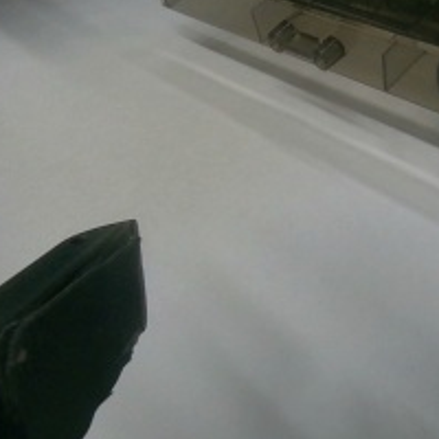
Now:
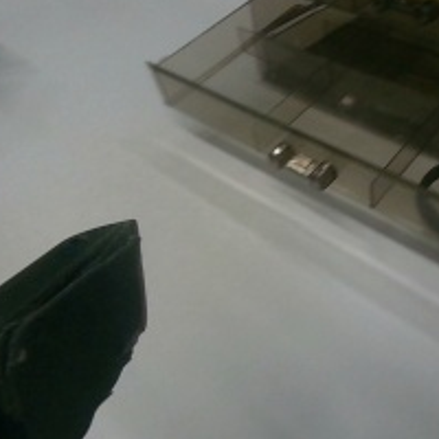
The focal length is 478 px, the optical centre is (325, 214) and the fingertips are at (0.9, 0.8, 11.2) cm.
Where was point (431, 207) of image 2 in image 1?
out of view
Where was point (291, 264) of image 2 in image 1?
[297, 162]
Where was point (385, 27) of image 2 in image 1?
out of view
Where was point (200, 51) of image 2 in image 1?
out of view
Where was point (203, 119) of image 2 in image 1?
[203, 17]
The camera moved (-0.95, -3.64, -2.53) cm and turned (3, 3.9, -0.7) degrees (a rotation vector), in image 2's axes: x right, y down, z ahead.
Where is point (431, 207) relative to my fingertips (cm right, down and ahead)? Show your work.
In image 1: out of view, so can't triangulate
Depth by eye ≈ 19.7 cm
Right of the camera = (x - centre x) * depth / focal length = (431 - 325) * 19.7 / 478 = 4.4 cm
Down from the camera = (y - centre y) * depth / focal length = (207 - 214) * 19.7 / 478 = -0.3 cm
From the fingertips = (right, down, depth) - fingertips = (4.4, -0.3, 19.7) - (0.9, 0.8, 11.2) = (3.5, -1.1, 8.5) cm
Would the fingertips close on that exact spot? no
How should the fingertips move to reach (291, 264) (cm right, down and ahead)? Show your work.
In image 1: (297, 162)
Lens distortion: small
Without the rotation = (297, 162) rotated by (-3, -3.9, 0.7) degrees = (265, 186)
Shift in y = 186 - 264 = -78 px
Pixels from centre = 186 - 214 = -28 px
Depth = (focal length * move down - pixels from centre * move ahead) / shift = (478 * (-3.64) - (-28) * (-2.53)) / (-78) = (-1739.92 - 70.84) / (-78) = -1810.76 / (-78) = 23.2 cm
Right of the camera = (x - centre x) * depth / focal length = (291 - 325) * 23.2 / 478 = -1.7 cm
Down from the camera = (y - centre y) * depth / focal length = (264 - 214) * 23.2 / 478 = 2.4 cm
From the fingertips = (right, down, depth) - fingertips = (-1.7, 2.4, 23.2) - (0.9, 0.8, 11.2) = (-2.6, 1.6, 12.0) cm
Would the fingertips close on that exact spot? no
